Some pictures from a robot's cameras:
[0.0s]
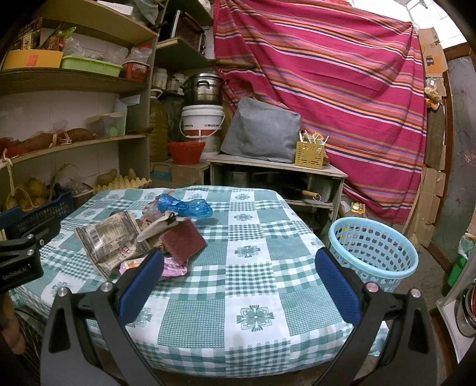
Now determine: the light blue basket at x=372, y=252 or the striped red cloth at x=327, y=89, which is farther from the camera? the striped red cloth
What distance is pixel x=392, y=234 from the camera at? 0.367 meters
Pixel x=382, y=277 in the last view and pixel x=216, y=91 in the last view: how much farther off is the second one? 0.858 meters
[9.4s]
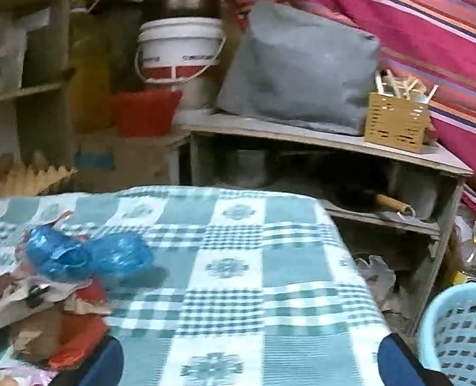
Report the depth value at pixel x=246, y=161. 0.985 meters
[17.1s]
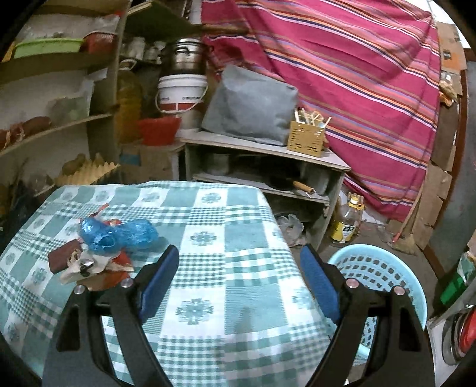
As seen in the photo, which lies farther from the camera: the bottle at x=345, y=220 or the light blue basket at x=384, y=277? the bottle
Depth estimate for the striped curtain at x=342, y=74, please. 0.788 meters
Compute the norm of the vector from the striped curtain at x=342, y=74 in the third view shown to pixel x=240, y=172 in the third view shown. 0.882 meters
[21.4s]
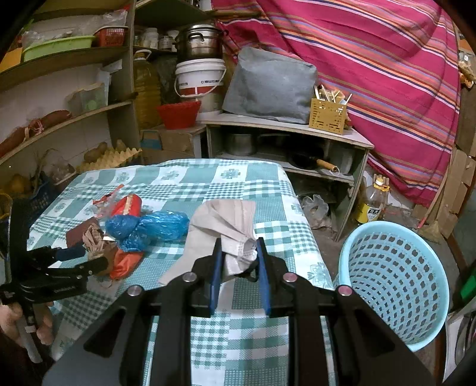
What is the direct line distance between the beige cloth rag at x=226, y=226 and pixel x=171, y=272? 0.059 meters
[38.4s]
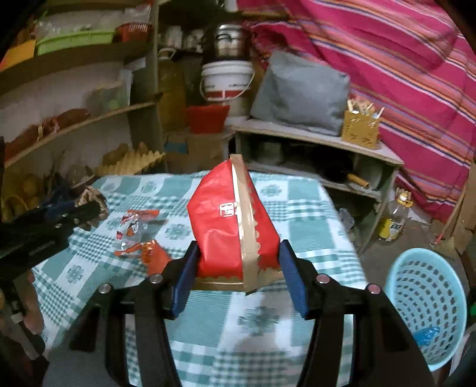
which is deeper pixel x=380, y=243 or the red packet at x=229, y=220 pixel x=380, y=243
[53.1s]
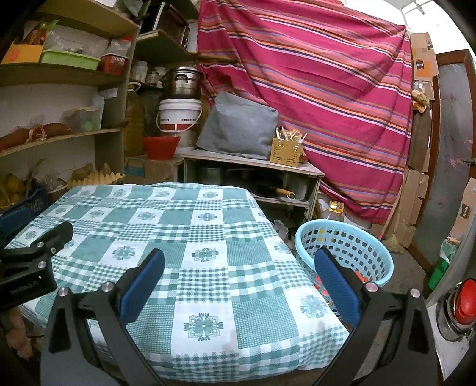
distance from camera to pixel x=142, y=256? 0.287 meters
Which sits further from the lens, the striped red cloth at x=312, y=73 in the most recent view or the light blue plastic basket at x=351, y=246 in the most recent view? the striped red cloth
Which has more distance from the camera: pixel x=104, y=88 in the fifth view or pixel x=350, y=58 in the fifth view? pixel x=350, y=58 in the fifth view
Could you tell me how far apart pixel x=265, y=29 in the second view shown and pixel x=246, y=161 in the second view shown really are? 0.398 meters
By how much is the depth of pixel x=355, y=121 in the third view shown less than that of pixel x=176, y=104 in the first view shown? 0.324 meters
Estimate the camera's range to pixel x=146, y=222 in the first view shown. 0.350 meters
